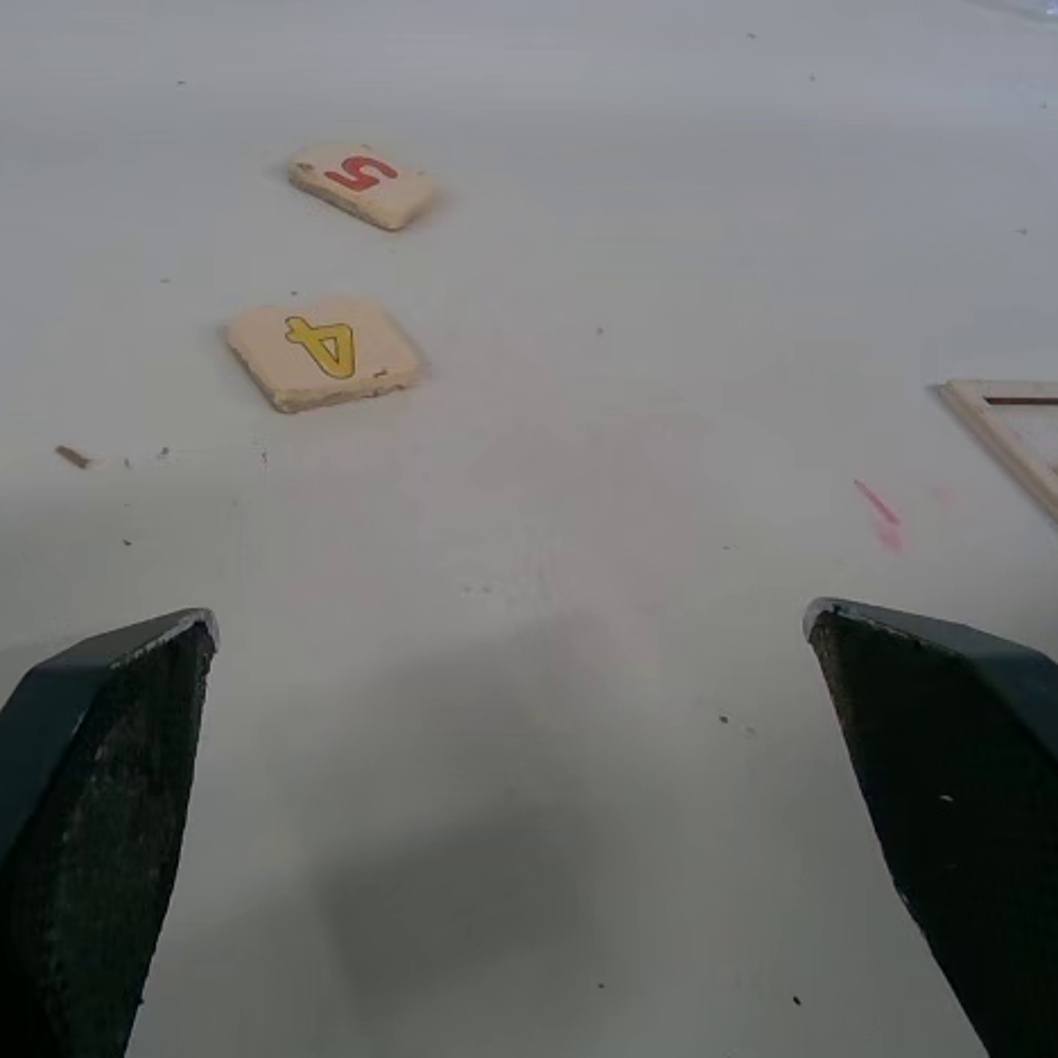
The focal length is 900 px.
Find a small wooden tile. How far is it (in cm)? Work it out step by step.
Location: (328, 351)
Edge pixels: (247, 366), (401, 334)
Size in the image = sqrt((401 - 247)^2 + (366 - 334)^2) = 157 px
Physical size: about 3.6 cm
Distance from the camera = focal length * physical size / size in the image = 900 * 3.6 / 157 = 20.6 cm
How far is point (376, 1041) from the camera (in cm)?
10.9
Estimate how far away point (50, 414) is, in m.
0.169
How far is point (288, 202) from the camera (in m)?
0.243
